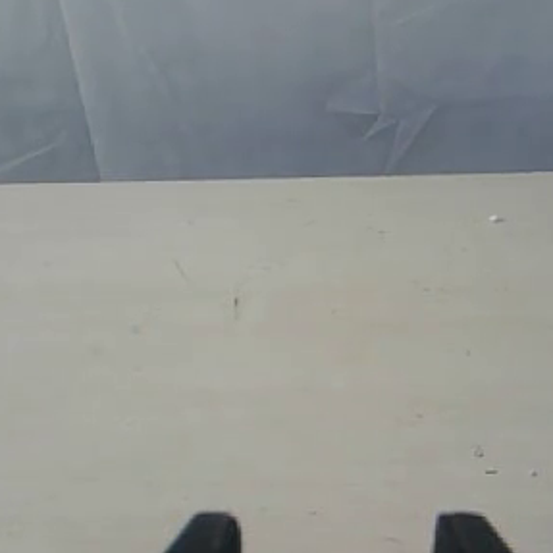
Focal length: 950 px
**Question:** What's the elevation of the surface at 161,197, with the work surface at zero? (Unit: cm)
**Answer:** about 0.0 cm

